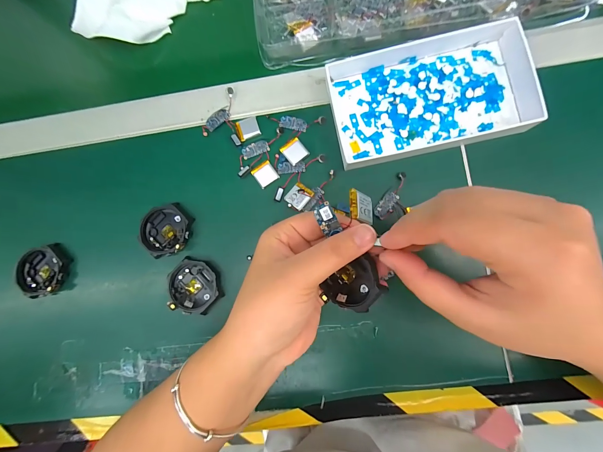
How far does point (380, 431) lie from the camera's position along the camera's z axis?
0.803 feet

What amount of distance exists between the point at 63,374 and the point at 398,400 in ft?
1.065

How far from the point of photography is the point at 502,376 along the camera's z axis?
9.04 inches

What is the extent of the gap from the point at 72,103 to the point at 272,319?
755 millimetres

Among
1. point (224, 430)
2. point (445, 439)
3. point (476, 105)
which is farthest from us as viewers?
point (476, 105)

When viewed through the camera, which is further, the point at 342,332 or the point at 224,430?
the point at 342,332

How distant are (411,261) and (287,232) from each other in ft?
0.270

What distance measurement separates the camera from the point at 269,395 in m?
0.243

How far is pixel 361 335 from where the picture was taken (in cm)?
24.4

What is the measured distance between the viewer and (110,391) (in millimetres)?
263

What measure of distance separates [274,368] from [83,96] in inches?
31.25

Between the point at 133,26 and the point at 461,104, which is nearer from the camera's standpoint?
the point at 461,104

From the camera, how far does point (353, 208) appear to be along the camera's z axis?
6.97 inches

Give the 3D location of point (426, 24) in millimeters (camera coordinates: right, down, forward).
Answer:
(126, -203, 264)

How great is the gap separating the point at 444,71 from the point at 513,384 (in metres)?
0.294

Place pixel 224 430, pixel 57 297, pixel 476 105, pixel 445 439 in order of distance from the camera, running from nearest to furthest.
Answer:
pixel 224 430 < pixel 445 439 < pixel 476 105 < pixel 57 297

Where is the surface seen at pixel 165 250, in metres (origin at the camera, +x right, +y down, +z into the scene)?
(-0.136, 0.024, 0.264)

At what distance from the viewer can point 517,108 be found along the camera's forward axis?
24.9 centimetres

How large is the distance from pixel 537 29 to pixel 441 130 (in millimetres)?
141

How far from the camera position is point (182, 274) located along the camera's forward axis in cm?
26.2

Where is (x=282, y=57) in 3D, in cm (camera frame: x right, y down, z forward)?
(-2.0, -17.8, 27.8)

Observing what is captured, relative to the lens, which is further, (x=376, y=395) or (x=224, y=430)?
(x=376, y=395)

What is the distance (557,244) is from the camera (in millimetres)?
100
